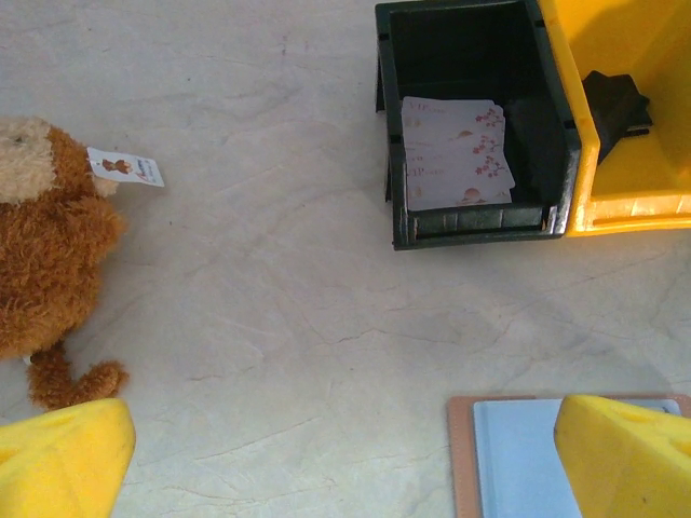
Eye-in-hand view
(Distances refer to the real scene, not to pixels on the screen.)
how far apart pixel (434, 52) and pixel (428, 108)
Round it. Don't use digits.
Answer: Two inches.
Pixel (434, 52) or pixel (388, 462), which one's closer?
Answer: Pixel (388, 462).
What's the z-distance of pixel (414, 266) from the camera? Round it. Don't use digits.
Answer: Thirteen inches.
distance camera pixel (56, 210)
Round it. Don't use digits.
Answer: Twelve inches.
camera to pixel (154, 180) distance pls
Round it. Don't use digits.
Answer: Fourteen inches.
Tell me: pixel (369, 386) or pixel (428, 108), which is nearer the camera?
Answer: Pixel (369, 386).
